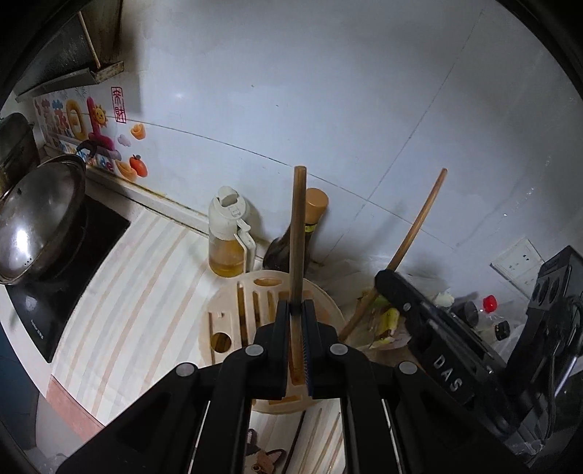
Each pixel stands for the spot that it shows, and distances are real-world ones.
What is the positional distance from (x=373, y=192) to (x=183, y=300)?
14.21 inches

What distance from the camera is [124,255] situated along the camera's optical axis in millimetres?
371

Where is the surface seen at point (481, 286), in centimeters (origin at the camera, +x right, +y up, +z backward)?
(37.2, -7.8, -31.9)

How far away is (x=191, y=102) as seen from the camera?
0.233 meters

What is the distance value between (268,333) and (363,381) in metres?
0.048

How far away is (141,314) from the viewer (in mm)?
327

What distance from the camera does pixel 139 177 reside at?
0.393 m

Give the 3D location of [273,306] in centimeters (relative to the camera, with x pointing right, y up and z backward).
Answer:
(-1.9, -5.7, -20.8)

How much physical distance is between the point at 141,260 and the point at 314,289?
362 mm

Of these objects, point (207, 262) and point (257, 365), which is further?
point (207, 262)

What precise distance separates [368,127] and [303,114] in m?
0.074

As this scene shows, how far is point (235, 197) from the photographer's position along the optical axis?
300 millimetres

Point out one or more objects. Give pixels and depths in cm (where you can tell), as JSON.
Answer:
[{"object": "brown wooden chopstick", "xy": [298, 233]}, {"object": "lidded pan", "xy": [40, 219]}, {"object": "black cooktop", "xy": [55, 306]}, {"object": "oil dispenser", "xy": [230, 237], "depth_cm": 31.3}, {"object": "round cream utensil holder", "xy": [233, 314], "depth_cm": 19.2}]

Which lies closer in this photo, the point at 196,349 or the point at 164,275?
the point at 196,349

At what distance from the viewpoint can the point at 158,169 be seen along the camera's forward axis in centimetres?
35.7

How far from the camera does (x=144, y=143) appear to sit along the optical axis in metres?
0.311

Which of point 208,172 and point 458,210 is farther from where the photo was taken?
point 208,172

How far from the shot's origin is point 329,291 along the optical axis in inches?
15.88
